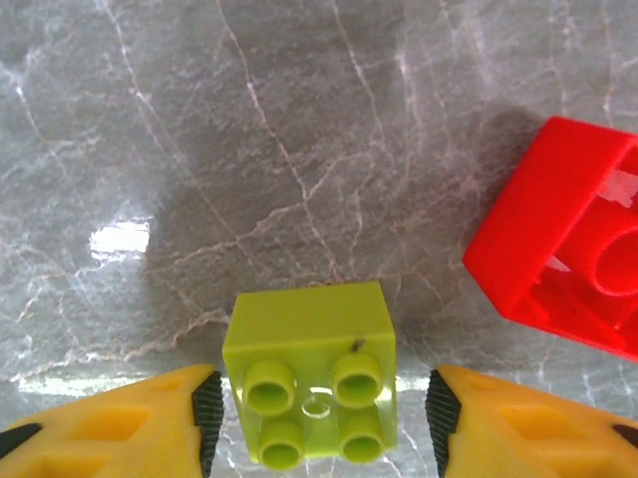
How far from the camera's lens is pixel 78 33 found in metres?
0.064

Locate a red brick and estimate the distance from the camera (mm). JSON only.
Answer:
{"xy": [558, 239], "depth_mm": 58}

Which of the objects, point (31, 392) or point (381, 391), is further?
point (31, 392)

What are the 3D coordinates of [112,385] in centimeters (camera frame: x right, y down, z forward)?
(-5.3, 3.8, 9.7)

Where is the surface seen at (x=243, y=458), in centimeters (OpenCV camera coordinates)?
(-2.3, 6.3, 11.0)

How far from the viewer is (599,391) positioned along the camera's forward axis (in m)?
0.103

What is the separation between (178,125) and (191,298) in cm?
3.8

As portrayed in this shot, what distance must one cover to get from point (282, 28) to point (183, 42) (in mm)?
17

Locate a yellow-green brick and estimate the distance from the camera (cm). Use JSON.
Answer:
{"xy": [311, 393], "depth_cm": 7.4}

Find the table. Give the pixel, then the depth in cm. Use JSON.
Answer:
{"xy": [249, 149], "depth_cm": 7.3}

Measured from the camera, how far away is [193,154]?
0.240 ft

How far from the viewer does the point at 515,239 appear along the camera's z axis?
0.217ft

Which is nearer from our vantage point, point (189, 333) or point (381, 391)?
point (381, 391)

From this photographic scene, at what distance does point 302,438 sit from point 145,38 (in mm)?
79

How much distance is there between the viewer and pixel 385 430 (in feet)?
0.258

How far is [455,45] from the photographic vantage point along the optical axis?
0.067m

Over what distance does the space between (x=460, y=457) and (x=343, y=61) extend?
76mm

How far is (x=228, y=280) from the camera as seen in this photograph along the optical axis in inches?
3.34

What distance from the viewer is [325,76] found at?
6.8 centimetres
